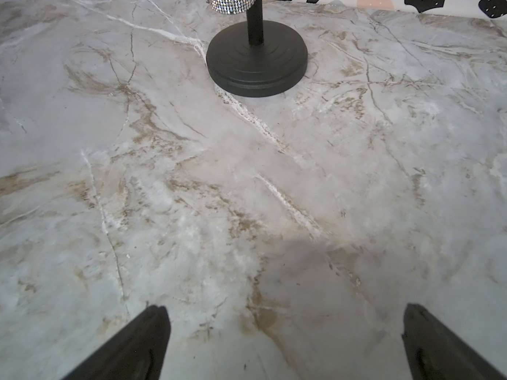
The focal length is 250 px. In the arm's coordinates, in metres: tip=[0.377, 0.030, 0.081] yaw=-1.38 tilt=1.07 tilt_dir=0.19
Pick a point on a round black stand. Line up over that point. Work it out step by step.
Round black stand: pixel (258, 52)
Spot straight below the gripper: (287, 332)
Gap right in the picture ~ -0.031 m
Gap up in the picture ~ 0.233 m
Picture right, in the arm's axes = (cos(yaw), sin(yaw)) = (cos(-1.38), sin(-1.38)) = (0.190, -0.982)
Picture up, in the arm's axes = (-sin(yaw), cos(yaw)) = (0.982, 0.190)
Move = gap right * picture right + gap up * picture up = -0.031 * (0.190, -0.982) + 0.233 * (0.982, 0.190) = (0.223, 0.075) m
Goal = tip + move = (0.377, 0.030) + (0.223, 0.075) = (0.600, 0.105) m
Length of the move = sqrt(0.223**2 + 0.075**2) = 0.235 m
Already lined up (within 0.02 m)? 0.235 >= 0.02, so no
